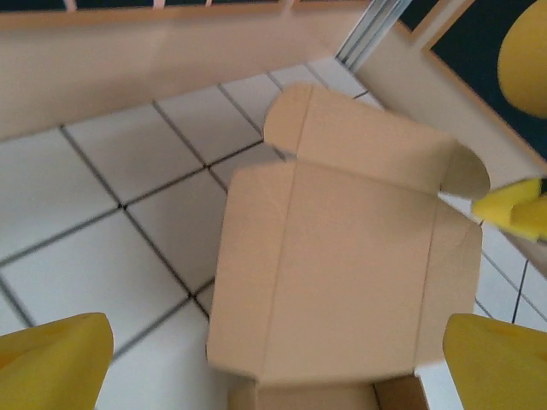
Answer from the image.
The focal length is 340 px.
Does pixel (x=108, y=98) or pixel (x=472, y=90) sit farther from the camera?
pixel (x=472, y=90)
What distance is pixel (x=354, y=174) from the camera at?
approx. 25cm
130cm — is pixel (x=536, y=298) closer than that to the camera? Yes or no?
yes
